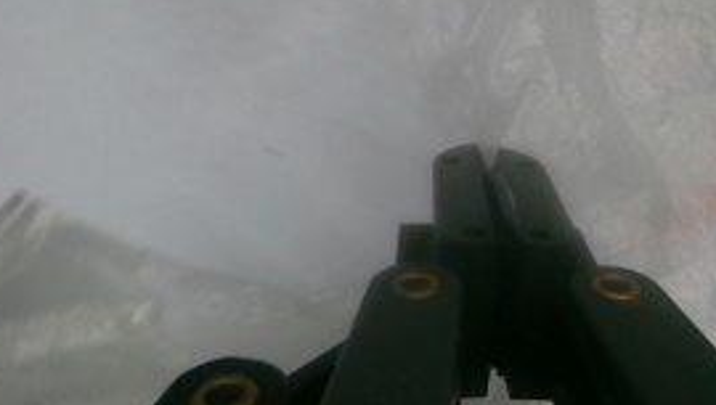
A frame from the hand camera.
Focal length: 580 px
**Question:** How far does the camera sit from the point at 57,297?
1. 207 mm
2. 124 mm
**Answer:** 2

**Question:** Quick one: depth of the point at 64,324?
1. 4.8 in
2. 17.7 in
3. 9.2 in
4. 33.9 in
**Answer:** 1

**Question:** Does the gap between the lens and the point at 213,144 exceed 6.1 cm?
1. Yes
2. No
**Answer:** 1

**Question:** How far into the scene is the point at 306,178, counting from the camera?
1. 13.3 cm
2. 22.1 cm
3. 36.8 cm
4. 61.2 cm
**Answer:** 1

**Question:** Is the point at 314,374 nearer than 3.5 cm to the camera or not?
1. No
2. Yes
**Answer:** 1

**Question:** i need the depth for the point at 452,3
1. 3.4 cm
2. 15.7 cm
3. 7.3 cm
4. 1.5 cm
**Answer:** 2

